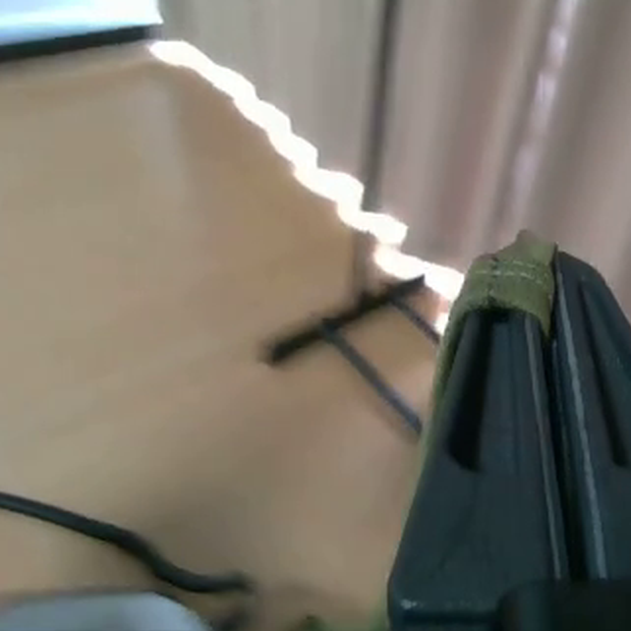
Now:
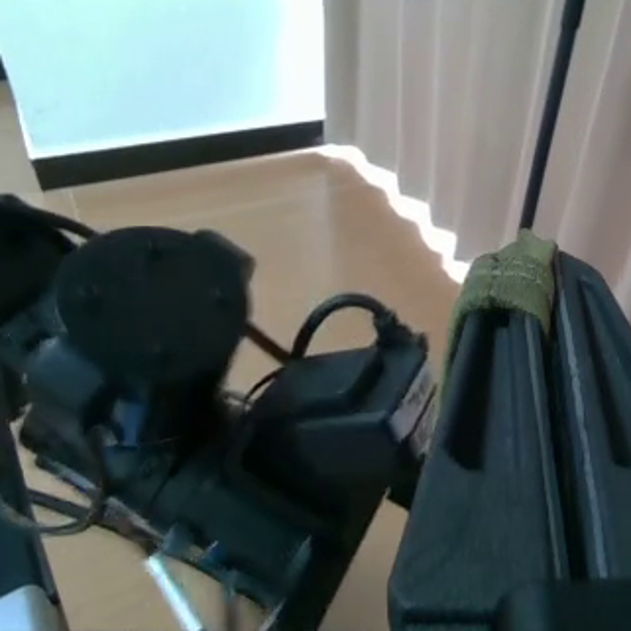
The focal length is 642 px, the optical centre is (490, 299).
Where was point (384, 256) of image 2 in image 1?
[238, 168]
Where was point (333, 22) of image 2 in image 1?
out of view
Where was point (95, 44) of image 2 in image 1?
out of view
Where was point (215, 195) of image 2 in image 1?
[31, 108]
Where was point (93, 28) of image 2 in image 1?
out of view
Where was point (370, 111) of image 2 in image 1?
[204, 2]
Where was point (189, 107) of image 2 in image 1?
out of view
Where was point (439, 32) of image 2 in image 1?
out of view
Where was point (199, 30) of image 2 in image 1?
out of view
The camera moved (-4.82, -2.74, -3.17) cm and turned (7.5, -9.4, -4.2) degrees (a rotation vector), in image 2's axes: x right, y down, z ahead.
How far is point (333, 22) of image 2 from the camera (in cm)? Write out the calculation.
Same point in image 1: out of view, so can't triangulate
Estimated depth ~ 152.4 cm
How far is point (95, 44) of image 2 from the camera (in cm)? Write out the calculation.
Same point in image 1: out of view, so can't triangulate
Estimated depth ~ 159.2 cm
